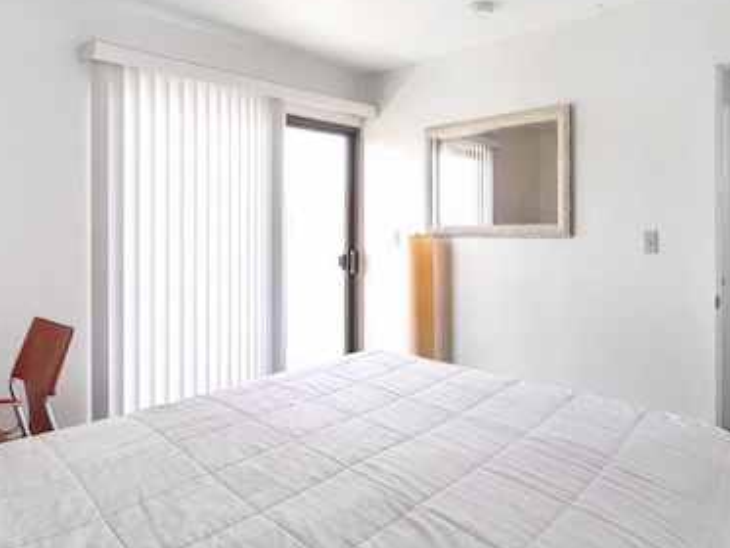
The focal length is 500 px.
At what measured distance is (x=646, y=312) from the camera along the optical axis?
105 inches

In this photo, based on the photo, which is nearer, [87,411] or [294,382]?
[294,382]

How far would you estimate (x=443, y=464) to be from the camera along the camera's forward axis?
134cm

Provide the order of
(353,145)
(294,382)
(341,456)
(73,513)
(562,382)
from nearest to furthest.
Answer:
(73,513), (341,456), (294,382), (562,382), (353,145)

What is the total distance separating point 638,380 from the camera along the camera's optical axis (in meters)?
2.72

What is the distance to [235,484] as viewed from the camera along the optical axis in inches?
51.1

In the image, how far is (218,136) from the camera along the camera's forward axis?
10.1 feet

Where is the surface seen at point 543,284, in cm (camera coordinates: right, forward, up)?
(112, 308, -6)

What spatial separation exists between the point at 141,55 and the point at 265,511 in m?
2.43

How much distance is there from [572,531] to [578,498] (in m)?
0.14

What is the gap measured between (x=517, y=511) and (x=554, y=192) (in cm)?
227

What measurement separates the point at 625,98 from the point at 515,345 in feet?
5.33

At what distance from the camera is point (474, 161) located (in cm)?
338

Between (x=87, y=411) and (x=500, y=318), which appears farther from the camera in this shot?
(x=500, y=318)

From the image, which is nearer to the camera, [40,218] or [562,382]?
[40,218]

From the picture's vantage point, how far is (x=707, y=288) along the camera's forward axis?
2.43m

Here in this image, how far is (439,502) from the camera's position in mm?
1168

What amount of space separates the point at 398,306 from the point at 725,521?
2827 millimetres

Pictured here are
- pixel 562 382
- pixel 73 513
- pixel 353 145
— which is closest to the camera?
pixel 73 513

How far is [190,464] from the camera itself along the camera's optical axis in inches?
55.5

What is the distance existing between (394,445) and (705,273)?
1.96 meters

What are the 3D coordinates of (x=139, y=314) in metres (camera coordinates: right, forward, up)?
(-1.23, 2.91, -0.21)

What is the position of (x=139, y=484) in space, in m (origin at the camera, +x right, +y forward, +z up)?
(-0.54, 1.31, -0.50)
